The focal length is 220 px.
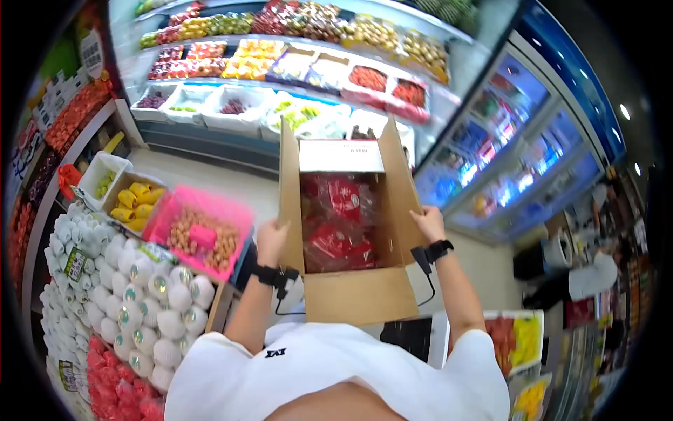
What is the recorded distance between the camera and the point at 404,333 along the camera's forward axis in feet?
3.447

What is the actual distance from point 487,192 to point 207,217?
6.574ft

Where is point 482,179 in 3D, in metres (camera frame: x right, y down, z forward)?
(1.176, -0.294, 1.413)

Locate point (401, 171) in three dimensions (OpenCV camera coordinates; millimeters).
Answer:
(189, -127, 582)

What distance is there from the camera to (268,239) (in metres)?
0.431

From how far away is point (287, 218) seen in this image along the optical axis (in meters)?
0.481

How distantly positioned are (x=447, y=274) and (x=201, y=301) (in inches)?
28.78

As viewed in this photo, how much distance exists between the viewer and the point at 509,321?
69.9 centimetres

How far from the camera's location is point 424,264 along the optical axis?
1.485 ft

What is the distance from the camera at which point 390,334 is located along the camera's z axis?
44.83 inches

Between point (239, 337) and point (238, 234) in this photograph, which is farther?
point (238, 234)

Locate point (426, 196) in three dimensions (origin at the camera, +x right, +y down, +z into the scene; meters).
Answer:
(0.782, -0.168, 1.717)

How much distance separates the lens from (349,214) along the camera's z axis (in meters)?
0.739

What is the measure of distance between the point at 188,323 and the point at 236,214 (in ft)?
1.541

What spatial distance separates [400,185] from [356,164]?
17.6 centimetres

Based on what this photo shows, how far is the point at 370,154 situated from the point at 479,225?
66.87 inches

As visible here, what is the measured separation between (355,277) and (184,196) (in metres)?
0.798

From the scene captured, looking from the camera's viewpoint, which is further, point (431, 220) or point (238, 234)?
point (238, 234)

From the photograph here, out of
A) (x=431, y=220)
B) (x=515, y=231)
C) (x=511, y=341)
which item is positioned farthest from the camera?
(x=515, y=231)

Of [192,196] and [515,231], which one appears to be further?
[515,231]

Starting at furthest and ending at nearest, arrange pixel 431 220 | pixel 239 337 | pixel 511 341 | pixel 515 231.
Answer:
pixel 515 231 > pixel 511 341 > pixel 431 220 > pixel 239 337

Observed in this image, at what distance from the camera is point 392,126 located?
613 mm

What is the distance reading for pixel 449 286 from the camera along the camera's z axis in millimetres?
378
